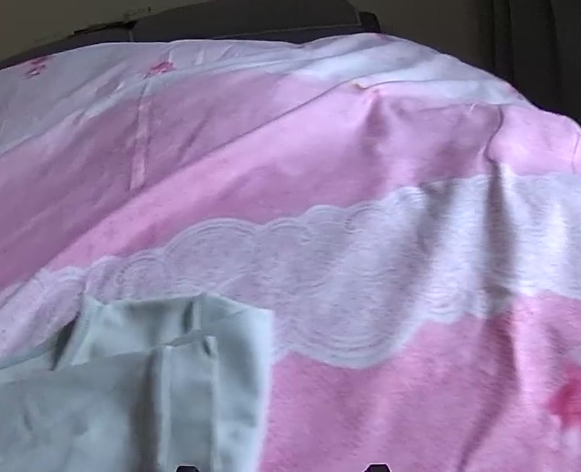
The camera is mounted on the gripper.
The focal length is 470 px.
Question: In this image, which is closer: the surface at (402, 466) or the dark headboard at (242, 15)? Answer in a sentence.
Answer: Looking at the surface at (402, 466) and the dark headboard at (242, 15), the camera sits closer to the surface at (402, 466).

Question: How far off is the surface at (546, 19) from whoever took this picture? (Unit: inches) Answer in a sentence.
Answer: From the viewpoint of this photo, the surface at (546, 19) is 61.4 in away.

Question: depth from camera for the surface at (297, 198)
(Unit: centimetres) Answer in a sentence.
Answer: From where the picture was taken, the surface at (297, 198) is about 33.6 cm away.

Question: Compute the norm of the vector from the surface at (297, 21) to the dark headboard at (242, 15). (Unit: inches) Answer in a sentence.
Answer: The direct distance between the surface at (297, 21) and the dark headboard at (242, 15) works out to 8.3 in.

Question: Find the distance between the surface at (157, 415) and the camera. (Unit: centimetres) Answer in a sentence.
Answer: From the lens, the surface at (157, 415) is about 19.7 cm away.

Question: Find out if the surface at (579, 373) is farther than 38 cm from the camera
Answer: no

